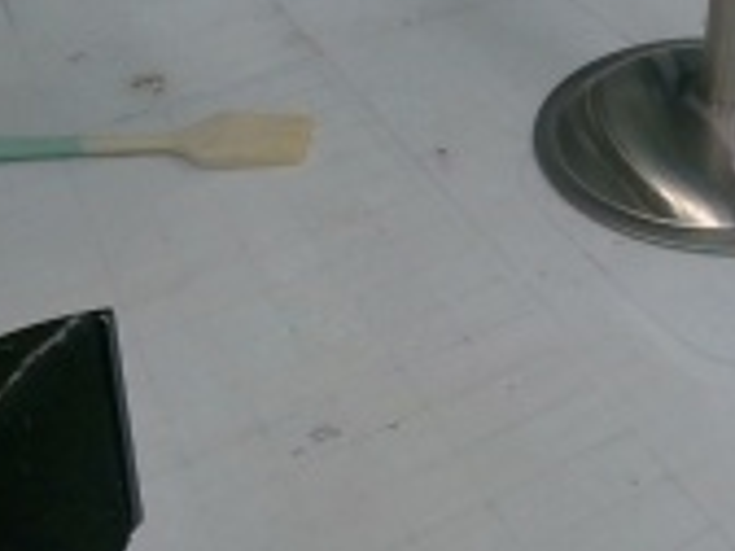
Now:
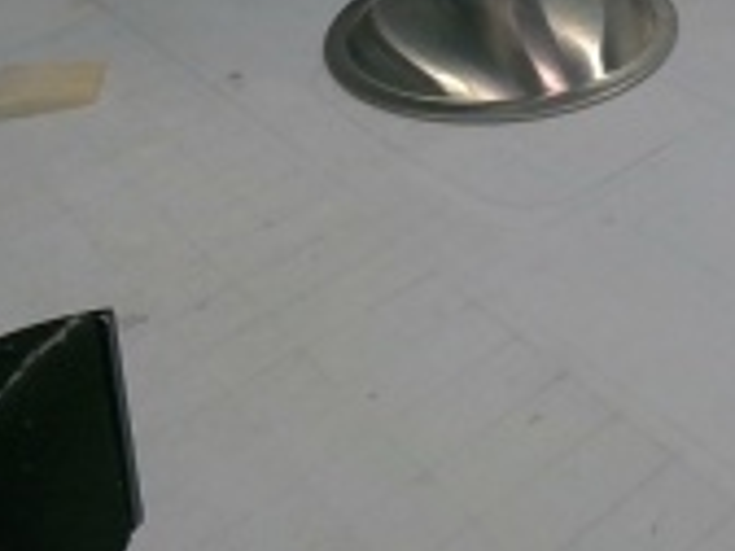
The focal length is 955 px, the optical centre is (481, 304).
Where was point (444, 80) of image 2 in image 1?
[654, 193]
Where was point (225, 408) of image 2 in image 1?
out of view
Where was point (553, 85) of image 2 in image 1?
out of view
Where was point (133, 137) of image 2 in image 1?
[337, 211]
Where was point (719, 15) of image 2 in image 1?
out of view
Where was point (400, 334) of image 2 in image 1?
[592, 500]
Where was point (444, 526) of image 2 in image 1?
out of view
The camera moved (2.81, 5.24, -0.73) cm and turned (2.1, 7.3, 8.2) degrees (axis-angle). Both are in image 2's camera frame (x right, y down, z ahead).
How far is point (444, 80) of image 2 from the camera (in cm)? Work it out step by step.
Match in image 1: (654, 193)
Lens distortion: small
Corrected for the turn = (654, 193) rotated by (-2.1, -7.3, -8.2) degrees = (516, 215)
Disparity in y = 215 - 80 = 135 px
Pixels from centre = 215 - 304 = -89 px
Depth = (focal length * move down - pixels from centre * move ahead) / disparity = (955 * 5.24 - (-89) * (-0.73)) / 135 = (5004.2 - 64.97) / 135 = 4939.23 / 135 = 36.6 cm
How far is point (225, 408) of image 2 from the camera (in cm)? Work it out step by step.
Match in image 1: out of view, so can't triangulate
Depth ≈ 25.5 cm
